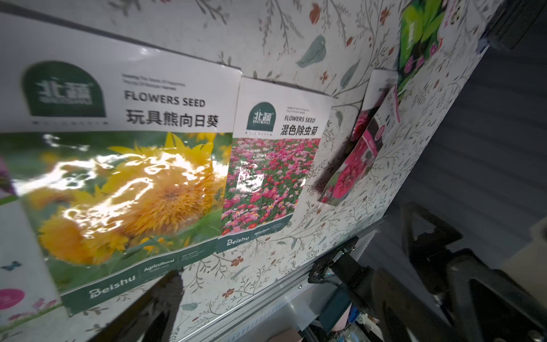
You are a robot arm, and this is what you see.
far object the surface at column 158, row 159 vs the surface at column 189, row 326: The surface at column 189, row 326.
depth reading for the surface at column 124, row 167: 11.8 centimeters.
the surface at column 299, row 127 depth: 19.3 centimeters.
distance from camera to the surface at column 156, row 136: 12.0 centimeters.
